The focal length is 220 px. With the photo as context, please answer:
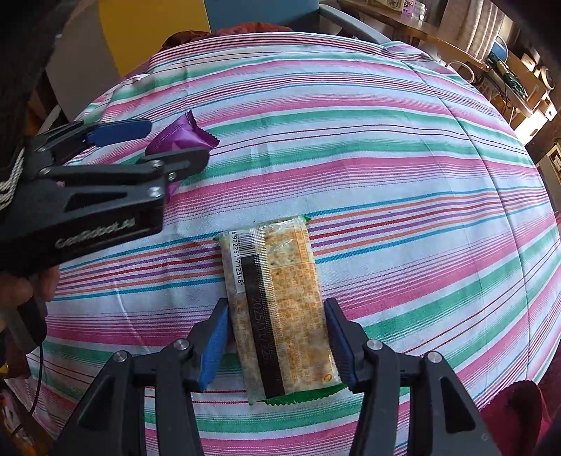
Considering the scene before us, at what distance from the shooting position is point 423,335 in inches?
4.34

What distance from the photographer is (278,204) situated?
0.146m

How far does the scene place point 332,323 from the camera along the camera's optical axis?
0.094m

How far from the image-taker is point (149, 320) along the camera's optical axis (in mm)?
125

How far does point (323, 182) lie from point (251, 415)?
0.165m

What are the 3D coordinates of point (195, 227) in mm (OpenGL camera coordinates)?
(-57, 13, -144)

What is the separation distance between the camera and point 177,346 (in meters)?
0.071

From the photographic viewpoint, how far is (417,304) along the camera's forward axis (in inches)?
4.62

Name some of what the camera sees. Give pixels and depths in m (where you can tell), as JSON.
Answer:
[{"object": "purple packet", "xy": [182, 135], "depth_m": 0.133}, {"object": "clear cracker packet", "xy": [281, 302]}]

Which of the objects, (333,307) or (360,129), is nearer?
(333,307)

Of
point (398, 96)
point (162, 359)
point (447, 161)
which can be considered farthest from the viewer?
point (398, 96)

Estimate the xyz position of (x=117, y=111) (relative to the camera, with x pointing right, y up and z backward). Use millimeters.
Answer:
(-216, 182, -189)

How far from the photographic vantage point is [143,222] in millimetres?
79

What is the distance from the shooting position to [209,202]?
0.490 feet

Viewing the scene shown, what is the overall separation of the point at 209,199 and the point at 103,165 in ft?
0.279

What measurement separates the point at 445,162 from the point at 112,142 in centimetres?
29.7

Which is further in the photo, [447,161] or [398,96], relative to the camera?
[398,96]

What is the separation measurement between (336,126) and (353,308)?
15.0 centimetres
